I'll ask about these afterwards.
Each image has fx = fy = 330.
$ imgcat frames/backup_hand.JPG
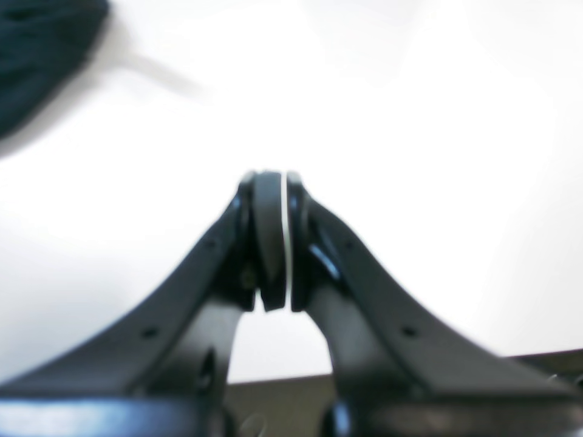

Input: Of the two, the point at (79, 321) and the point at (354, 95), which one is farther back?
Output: The point at (354, 95)
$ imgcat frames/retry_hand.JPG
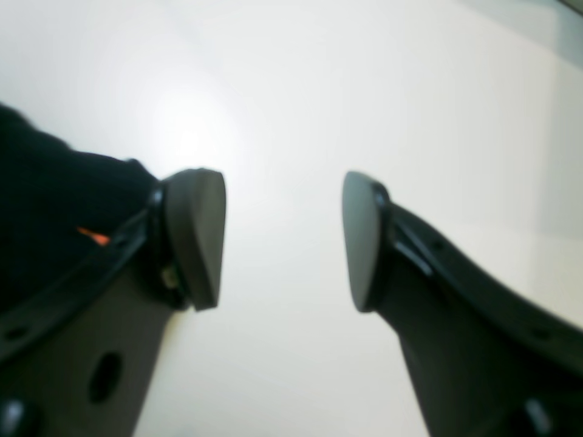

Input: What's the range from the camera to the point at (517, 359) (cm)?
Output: 5.3 cm
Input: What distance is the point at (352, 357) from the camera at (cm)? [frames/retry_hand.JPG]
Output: 23.4 cm
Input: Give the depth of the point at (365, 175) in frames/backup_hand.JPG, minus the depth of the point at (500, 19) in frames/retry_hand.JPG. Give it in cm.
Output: -15.3 cm
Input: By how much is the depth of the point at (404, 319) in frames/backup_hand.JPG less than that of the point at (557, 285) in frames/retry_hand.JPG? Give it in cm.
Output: 23.2 cm
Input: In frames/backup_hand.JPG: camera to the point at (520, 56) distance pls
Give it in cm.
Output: 35.5 cm
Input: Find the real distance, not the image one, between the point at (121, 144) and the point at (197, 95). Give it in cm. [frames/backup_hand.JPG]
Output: 7.5 cm
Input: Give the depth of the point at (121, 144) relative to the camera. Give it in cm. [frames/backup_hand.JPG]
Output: 25.9 cm
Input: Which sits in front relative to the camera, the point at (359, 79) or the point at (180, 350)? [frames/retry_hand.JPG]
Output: The point at (180, 350)
